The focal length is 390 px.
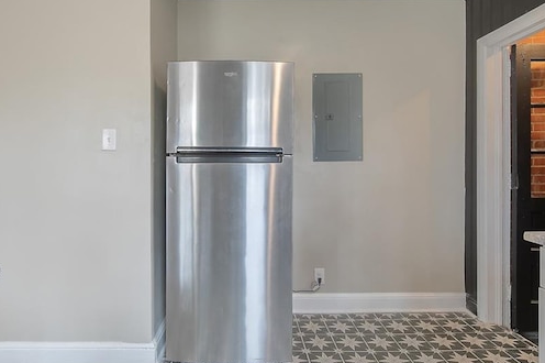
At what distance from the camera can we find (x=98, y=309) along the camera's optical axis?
79.3 inches

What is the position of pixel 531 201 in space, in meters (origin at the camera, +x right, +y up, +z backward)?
(1.63, -0.13, -2.56)

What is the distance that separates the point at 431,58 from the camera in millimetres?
2882

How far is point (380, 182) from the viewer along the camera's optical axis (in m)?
2.87

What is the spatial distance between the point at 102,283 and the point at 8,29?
4.67 feet

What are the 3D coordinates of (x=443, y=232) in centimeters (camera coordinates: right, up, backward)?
(123, -37, -291)

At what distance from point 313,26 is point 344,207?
132 cm

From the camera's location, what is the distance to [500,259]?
2.63m

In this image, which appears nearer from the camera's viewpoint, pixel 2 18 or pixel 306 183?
pixel 2 18

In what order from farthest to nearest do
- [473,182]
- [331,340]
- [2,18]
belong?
[473,182] > [331,340] > [2,18]

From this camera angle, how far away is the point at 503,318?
2.65 m

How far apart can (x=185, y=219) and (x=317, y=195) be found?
1165 millimetres

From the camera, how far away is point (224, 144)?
6.45 ft

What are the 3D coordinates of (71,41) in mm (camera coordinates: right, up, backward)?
(-1053, 735, -1979)

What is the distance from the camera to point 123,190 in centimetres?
201

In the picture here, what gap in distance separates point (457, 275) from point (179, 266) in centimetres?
207

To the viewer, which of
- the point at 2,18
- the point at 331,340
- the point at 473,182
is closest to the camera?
the point at 2,18

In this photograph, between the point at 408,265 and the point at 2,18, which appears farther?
the point at 408,265

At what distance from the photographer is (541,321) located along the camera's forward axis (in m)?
1.32

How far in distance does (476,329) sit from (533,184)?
100 centimetres

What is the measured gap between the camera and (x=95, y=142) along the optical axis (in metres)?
2.00

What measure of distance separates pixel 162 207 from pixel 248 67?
0.94 m

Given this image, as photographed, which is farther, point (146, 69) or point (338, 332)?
point (338, 332)
